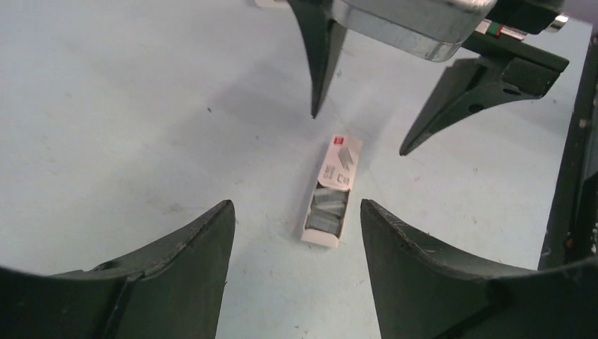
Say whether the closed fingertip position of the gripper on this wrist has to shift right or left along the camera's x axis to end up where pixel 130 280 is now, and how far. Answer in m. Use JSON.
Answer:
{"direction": "left", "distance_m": 0.031}

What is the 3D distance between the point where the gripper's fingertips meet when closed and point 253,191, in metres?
0.12

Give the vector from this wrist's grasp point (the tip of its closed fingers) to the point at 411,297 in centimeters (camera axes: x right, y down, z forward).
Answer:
(3.2, 1.7, -6.7)

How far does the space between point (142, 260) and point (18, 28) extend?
467 mm

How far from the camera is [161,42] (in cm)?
37.5

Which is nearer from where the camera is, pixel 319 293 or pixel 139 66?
pixel 319 293

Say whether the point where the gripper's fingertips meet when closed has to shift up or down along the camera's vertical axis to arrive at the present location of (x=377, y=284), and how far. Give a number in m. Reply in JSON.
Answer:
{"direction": "down", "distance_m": 0.027}

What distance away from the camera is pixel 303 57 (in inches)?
14.81

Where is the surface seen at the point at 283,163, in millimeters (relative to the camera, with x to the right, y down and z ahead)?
(-16, -7, 283)

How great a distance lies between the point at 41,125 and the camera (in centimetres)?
28.9

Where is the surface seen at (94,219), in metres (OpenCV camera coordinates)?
(-0.164, 0.039, 0.239)

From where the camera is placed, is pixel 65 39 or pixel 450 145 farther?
pixel 65 39

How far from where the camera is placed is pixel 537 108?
0.35 meters

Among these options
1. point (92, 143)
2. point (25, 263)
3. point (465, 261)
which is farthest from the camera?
point (92, 143)

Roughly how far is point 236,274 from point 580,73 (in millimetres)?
496

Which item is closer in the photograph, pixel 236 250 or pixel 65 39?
pixel 236 250

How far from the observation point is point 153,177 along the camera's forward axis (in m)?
0.27

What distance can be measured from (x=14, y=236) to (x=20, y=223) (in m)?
0.01

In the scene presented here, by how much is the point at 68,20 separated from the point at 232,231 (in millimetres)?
425

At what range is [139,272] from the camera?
0.07 metres

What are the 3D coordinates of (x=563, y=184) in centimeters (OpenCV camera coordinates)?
(25.6, 1.4, 29.3)

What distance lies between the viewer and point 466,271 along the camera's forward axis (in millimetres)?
62

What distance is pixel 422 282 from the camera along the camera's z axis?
0.07 m

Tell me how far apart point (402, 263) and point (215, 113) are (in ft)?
0.88

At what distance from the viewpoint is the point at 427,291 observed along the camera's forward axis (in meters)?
0.07

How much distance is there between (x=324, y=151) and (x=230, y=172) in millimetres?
91

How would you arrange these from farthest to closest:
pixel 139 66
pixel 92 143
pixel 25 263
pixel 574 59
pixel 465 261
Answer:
pixel 574 59 → pixel 139 66 → pixel 92 143 → pixel 25 263 → pixel 465 261
